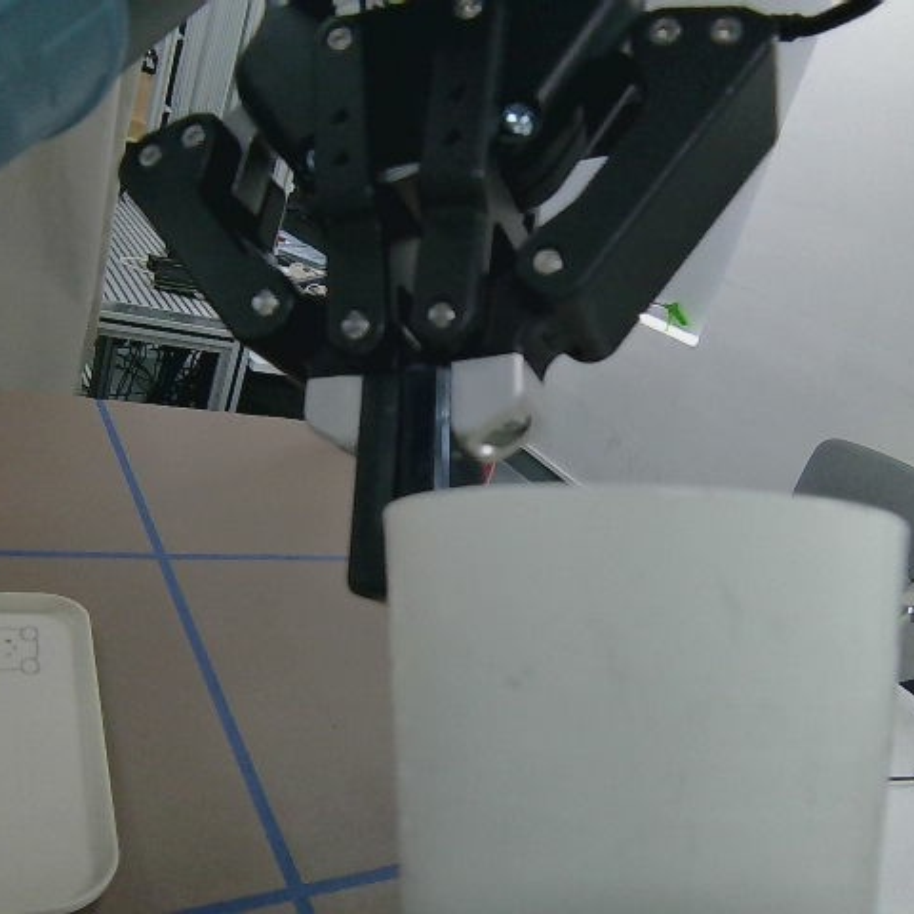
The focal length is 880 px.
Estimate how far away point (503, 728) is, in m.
0.115
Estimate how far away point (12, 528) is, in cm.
80.9
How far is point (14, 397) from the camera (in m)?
1.075
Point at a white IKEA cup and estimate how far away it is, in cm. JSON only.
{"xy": [642, 675], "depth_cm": 11.0}
